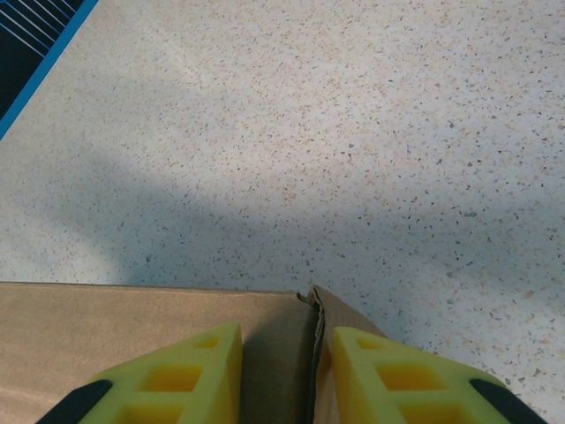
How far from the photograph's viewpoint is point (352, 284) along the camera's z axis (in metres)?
0.249

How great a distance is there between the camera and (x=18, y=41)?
62.3 cm

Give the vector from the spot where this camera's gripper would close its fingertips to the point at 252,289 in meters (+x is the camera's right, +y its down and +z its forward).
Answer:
(-0.027, 0.025, 0.187)

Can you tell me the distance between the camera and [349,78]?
1.054 ft

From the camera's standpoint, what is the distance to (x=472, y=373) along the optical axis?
65mm

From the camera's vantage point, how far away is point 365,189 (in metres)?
0.272

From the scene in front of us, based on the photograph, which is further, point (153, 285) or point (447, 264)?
point (153, 285)

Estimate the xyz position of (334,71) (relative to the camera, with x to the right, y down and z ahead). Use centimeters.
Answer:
(4.8, -13.8, 33.2)

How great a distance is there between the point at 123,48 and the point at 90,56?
79 millimetres

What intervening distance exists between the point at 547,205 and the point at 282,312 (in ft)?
0.691

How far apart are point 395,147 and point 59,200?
1.365 feet

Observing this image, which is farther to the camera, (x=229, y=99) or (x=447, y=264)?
(x=229, y=99)

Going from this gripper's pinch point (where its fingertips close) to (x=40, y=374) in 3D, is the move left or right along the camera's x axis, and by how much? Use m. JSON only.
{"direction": "left", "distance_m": 0.087}

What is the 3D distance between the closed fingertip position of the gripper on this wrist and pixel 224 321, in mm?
20

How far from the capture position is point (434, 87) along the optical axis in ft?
0.923

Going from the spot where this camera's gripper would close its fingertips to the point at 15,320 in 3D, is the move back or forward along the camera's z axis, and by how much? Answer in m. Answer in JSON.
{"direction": "forward", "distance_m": 0.043}

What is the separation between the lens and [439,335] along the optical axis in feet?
0.706

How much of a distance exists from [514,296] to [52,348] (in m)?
0.237

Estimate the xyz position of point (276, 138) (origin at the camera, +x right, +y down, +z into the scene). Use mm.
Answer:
(-7, -74, 330)

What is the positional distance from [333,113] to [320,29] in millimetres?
114

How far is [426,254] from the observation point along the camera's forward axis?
236mm

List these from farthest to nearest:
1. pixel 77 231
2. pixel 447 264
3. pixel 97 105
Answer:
pixel 97 105 → pixel 77 231 → pixel 447 264

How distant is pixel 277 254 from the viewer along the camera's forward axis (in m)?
0.283

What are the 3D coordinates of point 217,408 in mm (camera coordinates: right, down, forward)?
(-12, 35, 62)

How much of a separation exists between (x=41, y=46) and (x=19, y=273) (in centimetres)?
47.8

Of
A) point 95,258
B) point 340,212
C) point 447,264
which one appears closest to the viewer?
point 447,264

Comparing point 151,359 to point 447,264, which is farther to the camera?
point 447,264
